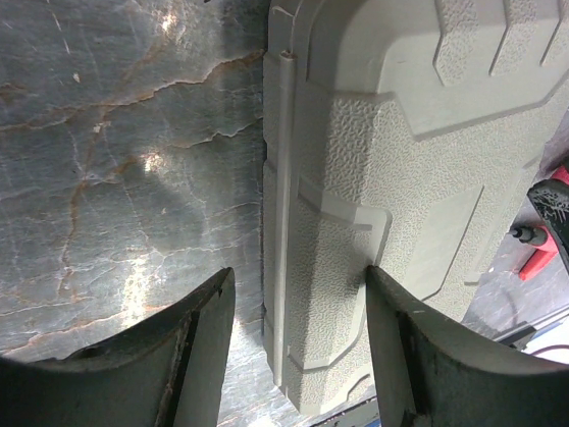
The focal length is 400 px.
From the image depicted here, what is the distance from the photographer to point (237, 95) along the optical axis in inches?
5.18

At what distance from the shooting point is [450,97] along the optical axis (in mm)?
110

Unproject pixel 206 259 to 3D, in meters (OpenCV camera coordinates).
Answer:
(-0.032, 0.019, 0.165)

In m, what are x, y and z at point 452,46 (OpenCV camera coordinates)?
(0.042, -0.042, 0.099)

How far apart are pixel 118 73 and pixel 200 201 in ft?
0.17

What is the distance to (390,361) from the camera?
10.2 centimetres

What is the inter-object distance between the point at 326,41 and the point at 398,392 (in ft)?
0.28

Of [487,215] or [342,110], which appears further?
[487,215]

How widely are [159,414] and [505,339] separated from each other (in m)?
0.61

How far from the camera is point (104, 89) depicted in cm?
11.1

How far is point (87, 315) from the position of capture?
150mm

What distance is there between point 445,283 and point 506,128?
0.270ft

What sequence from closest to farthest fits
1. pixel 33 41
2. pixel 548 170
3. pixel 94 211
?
pixel 33 41
pixel 94 211
pixel 548 170

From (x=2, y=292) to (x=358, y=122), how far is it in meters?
0.12

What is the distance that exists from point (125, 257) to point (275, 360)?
0.09 meters

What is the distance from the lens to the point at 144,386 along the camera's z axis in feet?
0.21

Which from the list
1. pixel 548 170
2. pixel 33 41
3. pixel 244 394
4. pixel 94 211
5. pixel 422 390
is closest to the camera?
pixel 422 390

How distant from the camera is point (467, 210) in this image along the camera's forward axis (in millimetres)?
155

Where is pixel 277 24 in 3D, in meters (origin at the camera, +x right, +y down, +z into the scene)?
(-0.002, -0.052, 0.112)

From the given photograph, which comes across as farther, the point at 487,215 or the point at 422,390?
the point at 487,215

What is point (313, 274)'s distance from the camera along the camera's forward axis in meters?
0.13

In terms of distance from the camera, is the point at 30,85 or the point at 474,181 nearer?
the point at 30,85

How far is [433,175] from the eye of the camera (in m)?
0.13
